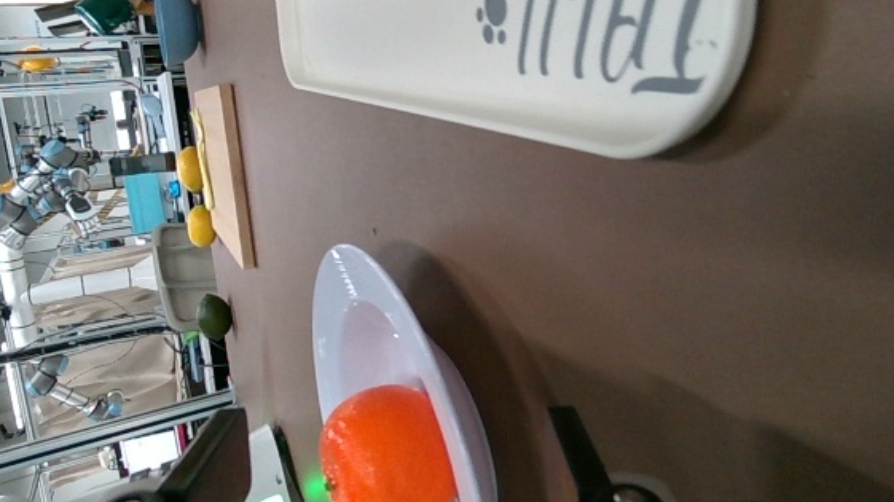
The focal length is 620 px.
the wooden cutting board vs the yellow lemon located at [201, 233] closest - The wooden cutting board
